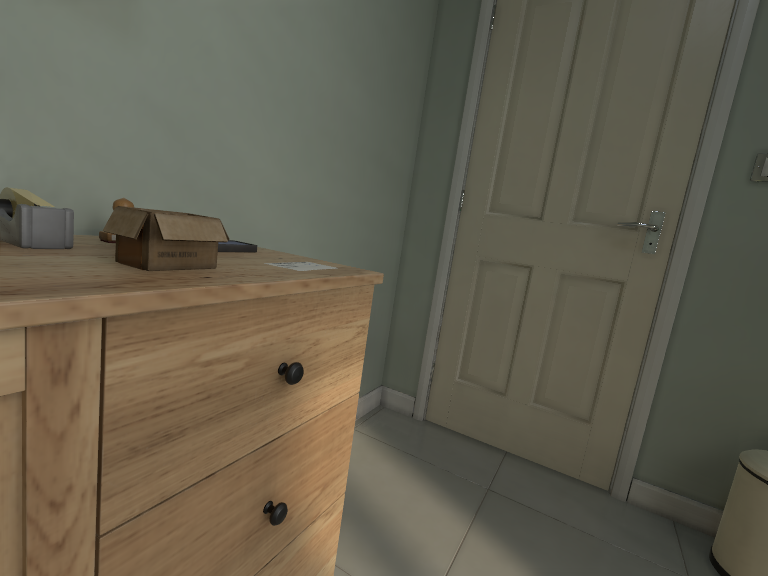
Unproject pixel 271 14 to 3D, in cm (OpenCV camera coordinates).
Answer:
(-28.3, -68.8, 98.2)

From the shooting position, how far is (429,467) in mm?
1519

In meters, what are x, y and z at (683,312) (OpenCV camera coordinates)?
(1.045, 0.085, 1.364)

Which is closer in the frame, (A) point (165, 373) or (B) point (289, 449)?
(A) point (165, 373)

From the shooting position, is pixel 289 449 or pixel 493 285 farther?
pixel 493 285

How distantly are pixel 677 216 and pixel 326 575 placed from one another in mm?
1527

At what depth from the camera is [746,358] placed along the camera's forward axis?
4.234ft

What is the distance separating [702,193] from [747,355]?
55.5cm

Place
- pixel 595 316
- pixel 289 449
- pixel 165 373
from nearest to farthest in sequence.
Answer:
pixel 165 373 → pixel 289 449 → pixel 595 316

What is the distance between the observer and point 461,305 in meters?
1.755

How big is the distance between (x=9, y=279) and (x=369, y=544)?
1.103 m

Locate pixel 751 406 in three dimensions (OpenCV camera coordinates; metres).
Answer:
(1.216, 0.392, 1.293)

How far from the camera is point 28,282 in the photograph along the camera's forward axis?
0.349m

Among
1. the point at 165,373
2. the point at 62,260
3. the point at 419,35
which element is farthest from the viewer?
the point at 419,35

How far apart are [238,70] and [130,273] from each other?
703 millimetres

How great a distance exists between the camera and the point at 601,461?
1.523 m

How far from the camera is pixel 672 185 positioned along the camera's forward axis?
4.448 ft

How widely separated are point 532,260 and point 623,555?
1.026 m

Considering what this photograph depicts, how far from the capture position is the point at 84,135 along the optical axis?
696 mm

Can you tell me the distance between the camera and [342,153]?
4.395 ft

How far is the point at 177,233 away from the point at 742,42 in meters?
1.726

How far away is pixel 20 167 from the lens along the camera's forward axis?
631 mm

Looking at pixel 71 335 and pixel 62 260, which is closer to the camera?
pixel 71 335
